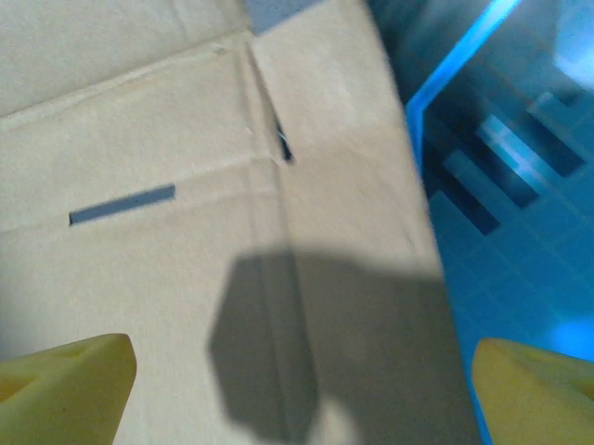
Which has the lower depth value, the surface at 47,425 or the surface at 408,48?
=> The surface at 47,425, it seems.
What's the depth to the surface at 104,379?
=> The surface at 104,379 sits about 8.1 centimeters away.
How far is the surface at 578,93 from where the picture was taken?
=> Looks like 29.5 centimeters.
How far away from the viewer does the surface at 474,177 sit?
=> I'd estimate 36.1 centimeters.
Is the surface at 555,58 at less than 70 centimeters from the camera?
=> Yes
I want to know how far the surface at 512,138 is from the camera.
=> Around 33.2 centimeters.
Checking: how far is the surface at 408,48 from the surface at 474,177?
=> approx 14.9 centimeters
